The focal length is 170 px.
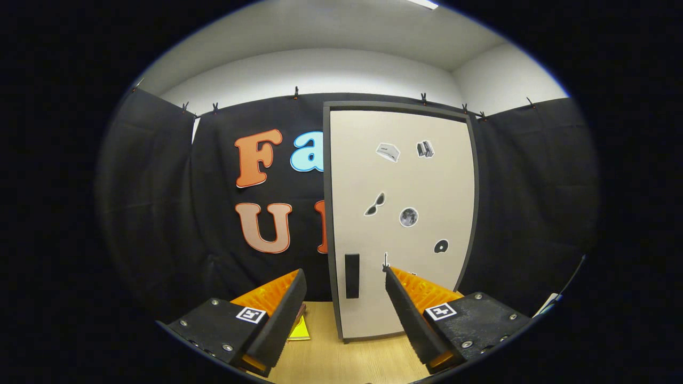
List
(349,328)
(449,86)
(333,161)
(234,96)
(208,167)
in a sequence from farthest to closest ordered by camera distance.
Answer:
(449,86), (234,96), (208,167), (349,328), (333,161)

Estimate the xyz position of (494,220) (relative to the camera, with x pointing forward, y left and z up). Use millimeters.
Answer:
(850, -1002, -168)

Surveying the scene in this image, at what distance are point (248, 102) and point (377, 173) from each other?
3.200ft

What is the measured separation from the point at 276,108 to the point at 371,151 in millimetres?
776

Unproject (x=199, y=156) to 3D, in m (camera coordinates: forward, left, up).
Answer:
(0.691, 0.822, 0.272)

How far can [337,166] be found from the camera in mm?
311

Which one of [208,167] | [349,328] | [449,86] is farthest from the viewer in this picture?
[449,86]

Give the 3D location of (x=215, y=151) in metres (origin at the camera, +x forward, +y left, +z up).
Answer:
(0.730, 0.716, 0.300)

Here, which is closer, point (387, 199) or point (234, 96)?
point (387, 199)

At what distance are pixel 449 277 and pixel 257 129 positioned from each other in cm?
105.3

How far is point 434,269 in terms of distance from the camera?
1.141 feet

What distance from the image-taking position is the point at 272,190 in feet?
2.472

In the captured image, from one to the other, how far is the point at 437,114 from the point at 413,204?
246 mm

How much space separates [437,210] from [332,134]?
0.274 meters

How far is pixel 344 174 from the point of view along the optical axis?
1.029 ft

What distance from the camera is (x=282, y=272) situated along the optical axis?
2.580 ft

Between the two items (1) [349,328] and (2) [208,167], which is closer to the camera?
(1) [349,328]

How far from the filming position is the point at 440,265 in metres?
0.347

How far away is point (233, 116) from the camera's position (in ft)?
2.432

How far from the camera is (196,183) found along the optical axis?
0.693 meters

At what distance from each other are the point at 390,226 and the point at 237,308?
0.998ft

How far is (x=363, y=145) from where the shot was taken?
311 mm

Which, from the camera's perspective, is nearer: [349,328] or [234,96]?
[349,328]
